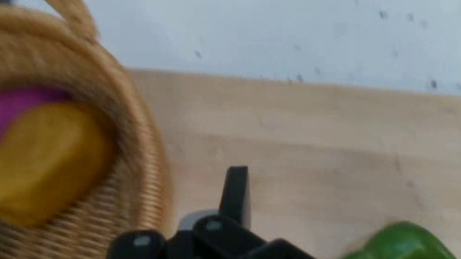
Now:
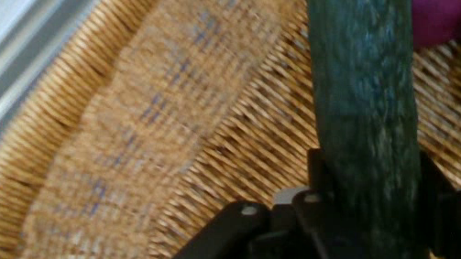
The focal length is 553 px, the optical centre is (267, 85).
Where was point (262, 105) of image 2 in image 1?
out of view
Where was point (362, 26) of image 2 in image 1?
out of view
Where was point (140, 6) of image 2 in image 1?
out of view
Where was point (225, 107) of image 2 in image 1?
out of view
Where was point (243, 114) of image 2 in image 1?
out of view
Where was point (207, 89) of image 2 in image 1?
out of view
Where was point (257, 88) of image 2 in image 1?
out of view
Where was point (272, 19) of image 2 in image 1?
out of view
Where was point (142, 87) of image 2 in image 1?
out of view
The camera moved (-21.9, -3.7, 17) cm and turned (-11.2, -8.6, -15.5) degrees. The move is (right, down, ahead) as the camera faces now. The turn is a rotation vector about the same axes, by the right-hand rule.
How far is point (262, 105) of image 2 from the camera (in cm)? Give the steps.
Match in image 1: out of view, so can't triangulate
Depth by eye ≈ 26.5 cm
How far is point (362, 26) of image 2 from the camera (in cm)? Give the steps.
Match in image 1: out of view, so can't triangulate
Depth by eye ≈ 14.0 cm
